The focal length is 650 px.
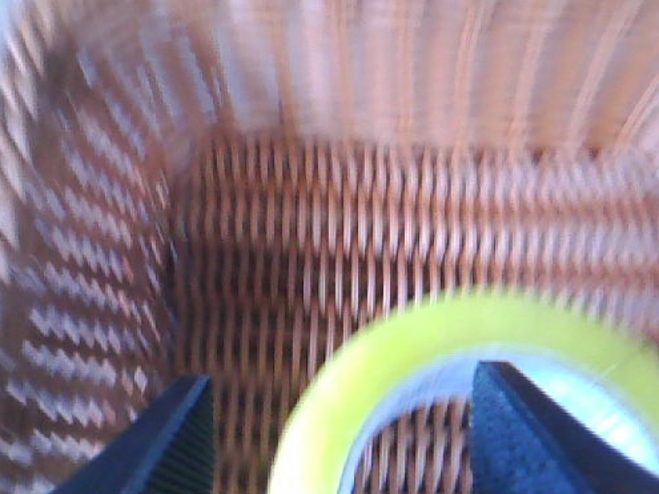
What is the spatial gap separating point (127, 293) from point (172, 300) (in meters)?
0.016

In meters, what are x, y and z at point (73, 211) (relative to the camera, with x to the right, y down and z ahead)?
(-0.077, -0.011, 0.202)

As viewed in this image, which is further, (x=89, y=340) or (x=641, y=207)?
(x=641, y=207)

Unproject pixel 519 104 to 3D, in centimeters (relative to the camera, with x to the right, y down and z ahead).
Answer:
(6.6, -5.0, 22.6)

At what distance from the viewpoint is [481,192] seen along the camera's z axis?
0.792 ft

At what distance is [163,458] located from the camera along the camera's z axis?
8.4 cm

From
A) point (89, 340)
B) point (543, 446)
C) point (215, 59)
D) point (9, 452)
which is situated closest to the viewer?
point (543, 446)

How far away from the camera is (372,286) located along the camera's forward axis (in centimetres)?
22.9

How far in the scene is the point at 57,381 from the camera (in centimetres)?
19.0

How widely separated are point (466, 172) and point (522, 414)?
163 millimetres

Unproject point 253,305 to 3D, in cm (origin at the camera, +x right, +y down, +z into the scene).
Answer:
(-2.6, 2.0, 22.7)

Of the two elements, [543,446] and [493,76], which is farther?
[493,76]

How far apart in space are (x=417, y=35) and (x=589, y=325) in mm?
104

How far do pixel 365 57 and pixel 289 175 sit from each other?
0.052 metres

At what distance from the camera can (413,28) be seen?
0.208 m

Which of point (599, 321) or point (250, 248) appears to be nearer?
point (599, 321)

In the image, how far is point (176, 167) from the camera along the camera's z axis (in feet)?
0.801

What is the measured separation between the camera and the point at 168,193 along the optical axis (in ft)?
0.796

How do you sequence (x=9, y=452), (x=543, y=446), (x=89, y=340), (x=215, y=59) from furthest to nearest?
(x=215, y=59) → (x=89, y=340) → (x=9, y=452) → (x=543, y=446)

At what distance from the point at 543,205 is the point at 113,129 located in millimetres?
152

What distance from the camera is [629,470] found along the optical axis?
3.01 inches

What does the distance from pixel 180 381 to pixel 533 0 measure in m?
0.162

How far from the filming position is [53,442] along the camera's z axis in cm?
18.6
